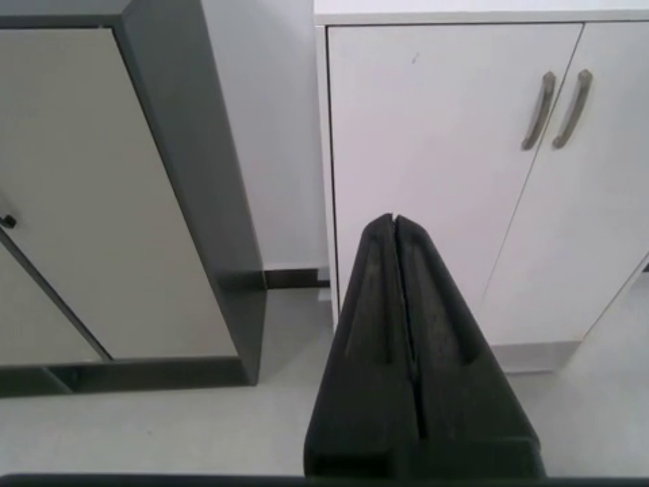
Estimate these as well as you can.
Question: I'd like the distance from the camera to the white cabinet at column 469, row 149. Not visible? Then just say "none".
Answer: about 53.8 cm

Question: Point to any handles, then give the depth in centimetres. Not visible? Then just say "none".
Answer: column 575, row 108, 48.7 cm

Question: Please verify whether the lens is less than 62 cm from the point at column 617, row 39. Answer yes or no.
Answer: yes

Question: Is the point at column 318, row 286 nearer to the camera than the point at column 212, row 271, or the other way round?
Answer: the point at column 212, row 271

